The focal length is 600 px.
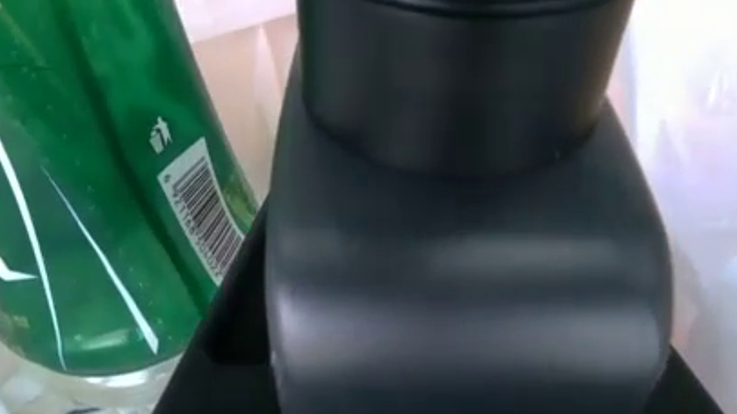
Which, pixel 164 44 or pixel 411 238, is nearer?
pixel 411 238

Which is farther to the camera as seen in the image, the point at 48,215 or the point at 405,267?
the point at 48,215

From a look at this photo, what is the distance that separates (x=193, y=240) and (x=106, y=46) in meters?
0.050

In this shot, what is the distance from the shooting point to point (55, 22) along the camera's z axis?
0.313 ft

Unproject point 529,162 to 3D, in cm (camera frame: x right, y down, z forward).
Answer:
(1.7, -0.5, 6.3)

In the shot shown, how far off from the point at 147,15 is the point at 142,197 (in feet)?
0.121

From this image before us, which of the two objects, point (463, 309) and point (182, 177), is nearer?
point (463, 309)

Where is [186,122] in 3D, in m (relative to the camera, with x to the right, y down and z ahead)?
(-0.039, -0.018, 0.127)

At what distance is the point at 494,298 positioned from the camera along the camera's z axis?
57mm

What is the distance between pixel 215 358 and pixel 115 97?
55mm

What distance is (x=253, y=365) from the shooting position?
0.083 metres

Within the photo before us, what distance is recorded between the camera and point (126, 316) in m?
0.135

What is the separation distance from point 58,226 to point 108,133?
0.022 metres

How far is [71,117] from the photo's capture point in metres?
0.105

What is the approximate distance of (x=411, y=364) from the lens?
58 millimetres

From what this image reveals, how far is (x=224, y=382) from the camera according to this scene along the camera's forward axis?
8.2 centimetres

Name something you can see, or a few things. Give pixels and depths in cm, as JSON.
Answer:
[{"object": "green bottle", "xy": [6, 157], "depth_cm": 10.4}, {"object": "barcode", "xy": [209, 211], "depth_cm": 14.1}]

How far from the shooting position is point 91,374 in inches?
5.56
